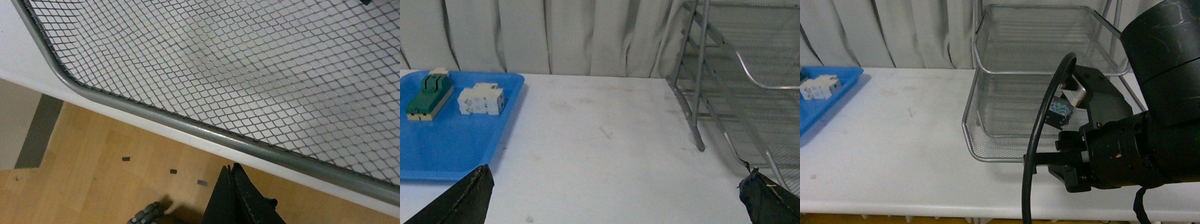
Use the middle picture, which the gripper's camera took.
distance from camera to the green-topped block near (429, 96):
59 centimetres
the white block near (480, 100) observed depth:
58 centimetres
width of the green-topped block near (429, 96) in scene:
5 centimetres
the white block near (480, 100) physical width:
8 centimetres
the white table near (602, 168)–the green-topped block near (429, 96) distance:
36 centimetres
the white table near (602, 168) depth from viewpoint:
49 centimetres
